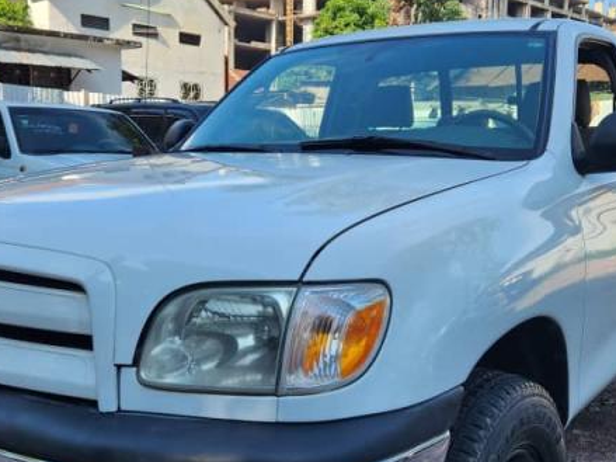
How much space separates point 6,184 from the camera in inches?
91.8

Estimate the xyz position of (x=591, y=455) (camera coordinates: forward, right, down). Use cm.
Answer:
(339, 124, 98)

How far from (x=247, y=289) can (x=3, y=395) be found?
589 mm

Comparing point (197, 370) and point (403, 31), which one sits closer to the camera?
point (197, 370)

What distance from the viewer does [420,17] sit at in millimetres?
33231

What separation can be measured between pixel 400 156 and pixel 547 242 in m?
0.55

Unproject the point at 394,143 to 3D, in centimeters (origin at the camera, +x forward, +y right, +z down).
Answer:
(254, 28, -28)

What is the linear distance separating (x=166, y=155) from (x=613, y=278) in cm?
163

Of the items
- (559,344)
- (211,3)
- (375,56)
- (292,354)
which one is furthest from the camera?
(211,3)

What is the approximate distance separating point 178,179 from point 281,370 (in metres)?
0.85

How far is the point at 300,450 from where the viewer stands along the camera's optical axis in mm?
1454

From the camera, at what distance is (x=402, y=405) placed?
61.6 inches

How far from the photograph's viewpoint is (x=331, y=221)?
66.7 inches

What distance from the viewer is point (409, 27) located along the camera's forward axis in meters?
3.29

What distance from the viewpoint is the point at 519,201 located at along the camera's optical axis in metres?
2.07

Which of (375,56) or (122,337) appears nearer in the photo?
(122,337)

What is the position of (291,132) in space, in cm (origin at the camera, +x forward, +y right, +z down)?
(290, -6, -36)

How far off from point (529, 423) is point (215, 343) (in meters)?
0.86

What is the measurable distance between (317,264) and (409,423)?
0.36m

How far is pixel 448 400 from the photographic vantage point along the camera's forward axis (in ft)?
5.41

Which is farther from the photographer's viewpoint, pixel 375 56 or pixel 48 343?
pixel 375 56

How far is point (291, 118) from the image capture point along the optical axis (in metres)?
3.03

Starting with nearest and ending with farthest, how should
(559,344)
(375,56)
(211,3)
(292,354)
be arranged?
(292,354), (559,344), (375,56), (211,3)
